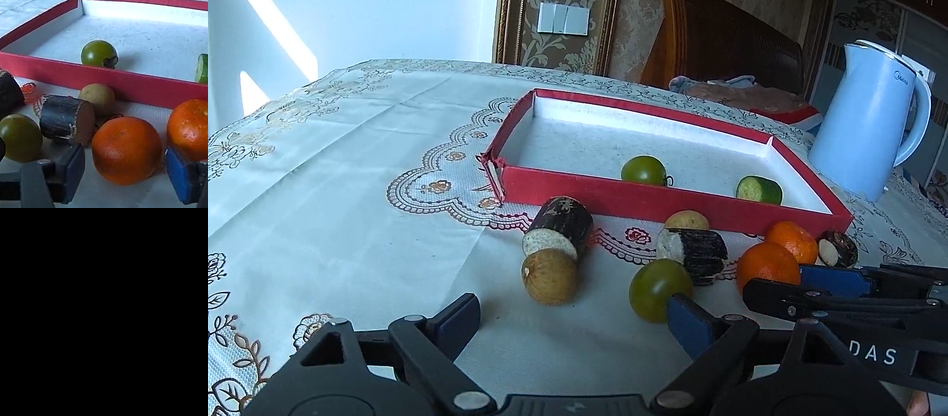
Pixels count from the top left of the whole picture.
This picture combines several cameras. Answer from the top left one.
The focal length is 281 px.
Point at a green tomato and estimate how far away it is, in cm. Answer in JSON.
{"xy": [99, 54], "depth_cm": 26.0}
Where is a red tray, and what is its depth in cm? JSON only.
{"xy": [152, 89], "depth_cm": 21.7}
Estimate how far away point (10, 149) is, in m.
0.179
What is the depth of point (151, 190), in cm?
16.3
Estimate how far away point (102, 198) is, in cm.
15.9
